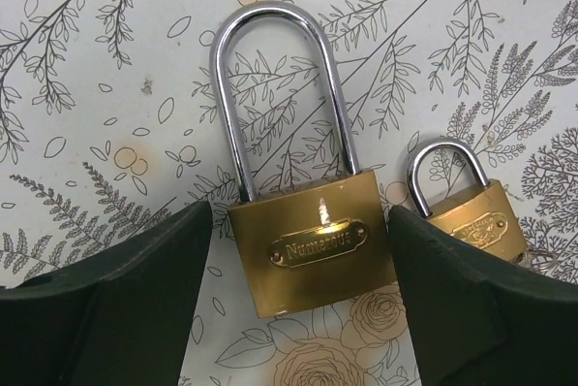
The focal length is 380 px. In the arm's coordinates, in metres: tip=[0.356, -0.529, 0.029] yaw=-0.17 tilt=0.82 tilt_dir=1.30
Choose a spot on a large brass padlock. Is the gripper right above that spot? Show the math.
Large brass padlock: pixel (312, 251)
Spot straight below the gripper: (298, 213)
Offset right in the image: about 0.003 m
Offset up in the image: about -0.013 m
Image right, in the arm's axes = (cos(yaw), sin(yaw)) = (cos(-0.17), sin(-0.17)) = (0.986, -0.169)
Image up, in the arm's axes = (-sin(yaw), cos(yaw)) = (0.169, 0.986)
Move = offset right * image right + offset up * image up = 0.003 * (0.986, -0.169) + (-0.013) * (0.169, 0.986) = (0.001, -0.013) m
New position = tip + move = (0.356, -0.529) + (0.001, -0.013) = (0.357, -0.542) m
Length of the move = sqrt(0.001^2 + (-0.013)^2) = 0.013 m
Lined up (within 0.02 m)? 0.013 < 0.02, so yes
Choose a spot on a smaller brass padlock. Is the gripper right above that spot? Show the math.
Smaller brass padlock: pixel (471, 217)
Spot straight below the gripper: (298, 213)
Offset right in the image: about 0.066 m
Offset up in the image: about -0.002 m
Image right, in the arm's axes = (cos(yaw), sin(yaw)) = (cos(-0.17), sin(-0.17)) = (0.986, -0.169)
Image up, in the arm's axes = (-sin(yaw), cos(yaw)) = (0.169, 0.986)
Move = offset right * image right + offset up * image up = 0.066 * (0.986, -0.169) + (-0.002) * (0.169, 0.986) = (0.065, -0.013) m
New position = tip + move = (0.356, -0.529) + (0.065, -0.013) = (0.421, -0.542) m
Length of the move = sqrt(0.065^2 + (-0.013)^2) = 0.066 m
Lined up (within 0.02 m)? 0.066 >= 0.02, so no
